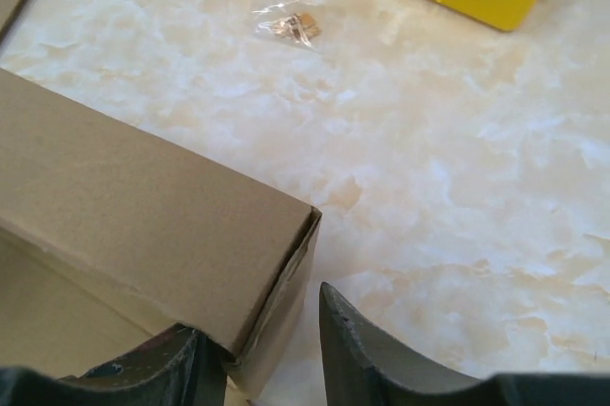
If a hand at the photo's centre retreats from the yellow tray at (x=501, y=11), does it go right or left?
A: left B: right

A

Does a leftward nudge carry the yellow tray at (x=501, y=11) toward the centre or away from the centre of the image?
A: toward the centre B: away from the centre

A

